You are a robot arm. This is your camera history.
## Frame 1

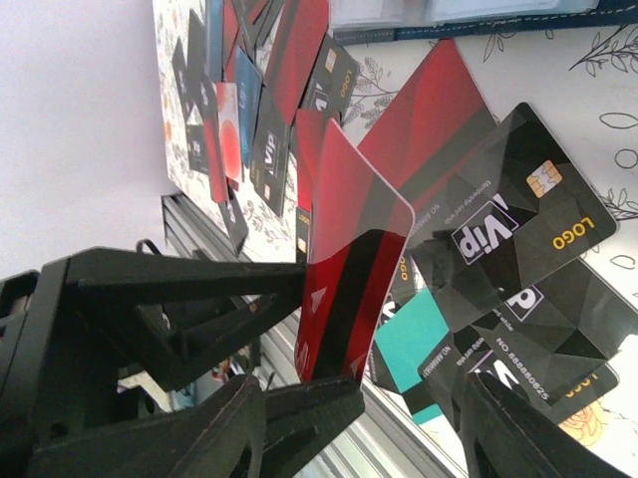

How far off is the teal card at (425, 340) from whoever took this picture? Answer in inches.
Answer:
8.0
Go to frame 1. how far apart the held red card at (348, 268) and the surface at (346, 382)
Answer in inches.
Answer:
1.3
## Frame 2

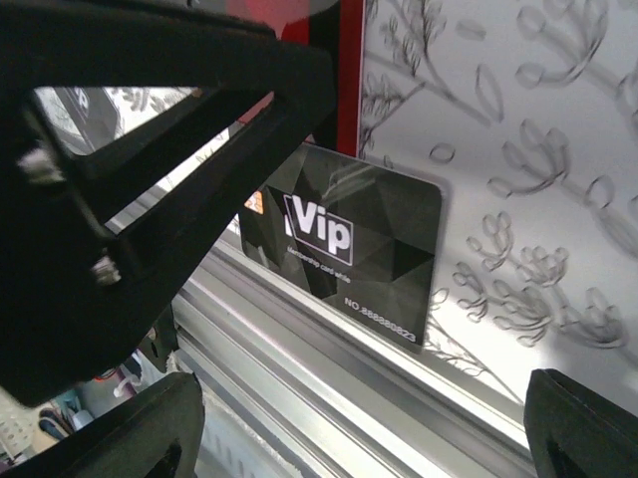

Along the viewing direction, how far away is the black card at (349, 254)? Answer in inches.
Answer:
5.2
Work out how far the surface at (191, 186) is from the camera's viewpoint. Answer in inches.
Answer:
3.7
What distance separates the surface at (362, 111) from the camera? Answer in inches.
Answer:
4.3
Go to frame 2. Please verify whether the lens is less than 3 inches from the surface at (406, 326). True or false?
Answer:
false
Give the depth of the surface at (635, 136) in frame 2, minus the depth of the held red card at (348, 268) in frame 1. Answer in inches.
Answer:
-1.9
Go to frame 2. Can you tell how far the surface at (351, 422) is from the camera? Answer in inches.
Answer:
6.3
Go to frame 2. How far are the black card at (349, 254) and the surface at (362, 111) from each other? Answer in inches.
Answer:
1.7
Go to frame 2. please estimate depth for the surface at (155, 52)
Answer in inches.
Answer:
2.9
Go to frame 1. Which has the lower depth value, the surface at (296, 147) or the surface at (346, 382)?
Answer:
surface at (346, 382)
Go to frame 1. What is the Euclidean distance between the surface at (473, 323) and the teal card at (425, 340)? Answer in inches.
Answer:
1.4
